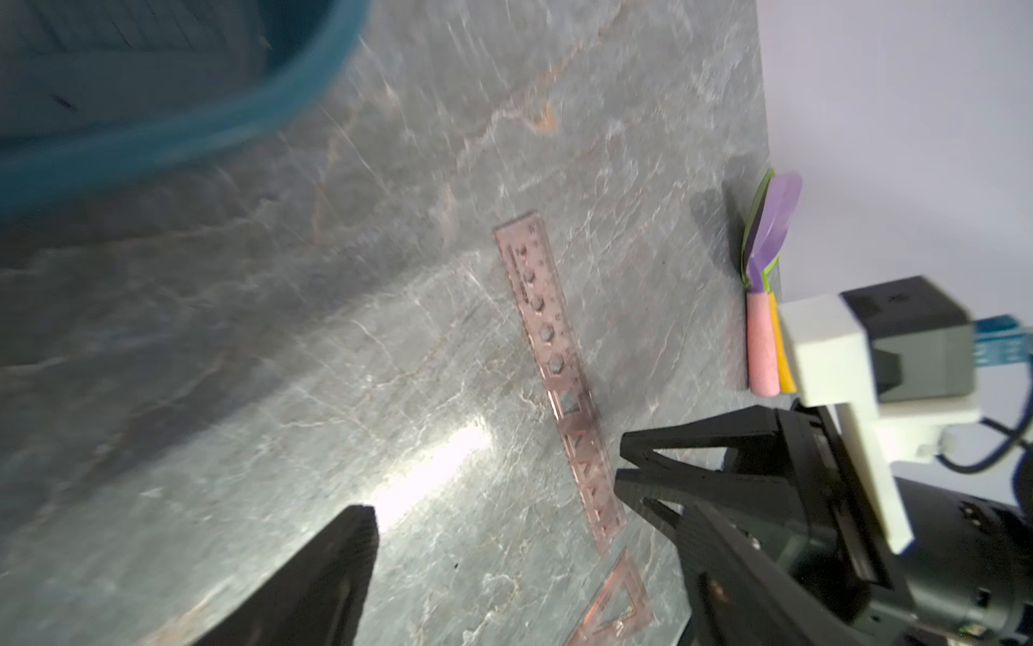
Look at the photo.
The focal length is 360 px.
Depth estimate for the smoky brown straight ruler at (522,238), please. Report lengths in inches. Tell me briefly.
Approximately 7.3 inches.

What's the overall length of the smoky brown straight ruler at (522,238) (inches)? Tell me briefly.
It's about 8.2 inches long.

